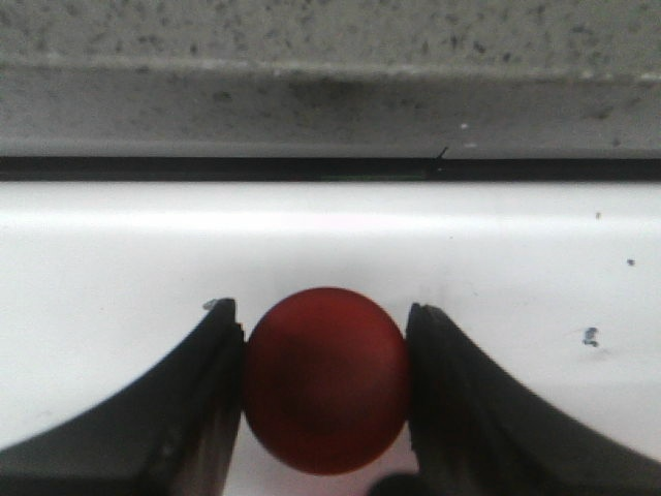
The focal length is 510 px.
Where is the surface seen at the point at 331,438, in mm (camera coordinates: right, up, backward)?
(0, -43, -102)

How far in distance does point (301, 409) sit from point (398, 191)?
122 millimetres

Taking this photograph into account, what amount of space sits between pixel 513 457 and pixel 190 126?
0.387ft

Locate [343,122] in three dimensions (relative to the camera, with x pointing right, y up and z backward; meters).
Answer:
(0.003, 0.029, -0.143)

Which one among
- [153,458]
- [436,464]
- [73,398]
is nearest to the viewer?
[153,458]

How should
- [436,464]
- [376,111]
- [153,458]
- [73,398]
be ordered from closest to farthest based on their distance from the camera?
[153,458] < [436,464] < [376,111] < [73,398]

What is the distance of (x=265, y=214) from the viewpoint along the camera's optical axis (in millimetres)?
204

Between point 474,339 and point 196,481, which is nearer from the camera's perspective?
point 196,481

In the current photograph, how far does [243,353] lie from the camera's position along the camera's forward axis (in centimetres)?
11.6

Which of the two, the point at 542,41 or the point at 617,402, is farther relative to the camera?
the point at 617,402

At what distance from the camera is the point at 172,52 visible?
11.2 cm

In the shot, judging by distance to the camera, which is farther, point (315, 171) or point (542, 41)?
point (315, 171)

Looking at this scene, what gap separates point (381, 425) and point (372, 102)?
0.249ft

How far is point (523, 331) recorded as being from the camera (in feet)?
0.650

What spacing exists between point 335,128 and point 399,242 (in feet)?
0.234

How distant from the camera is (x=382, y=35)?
116mm

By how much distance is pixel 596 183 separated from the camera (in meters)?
0.216

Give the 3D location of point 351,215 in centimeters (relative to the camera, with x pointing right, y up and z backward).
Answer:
(0.8, 0.4, -20.6)

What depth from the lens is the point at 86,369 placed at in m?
0.186

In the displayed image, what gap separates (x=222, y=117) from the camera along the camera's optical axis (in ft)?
0.455

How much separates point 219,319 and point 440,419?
4.8 centimetres

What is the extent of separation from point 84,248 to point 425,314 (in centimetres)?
14.4

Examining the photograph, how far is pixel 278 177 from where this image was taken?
20.8cm
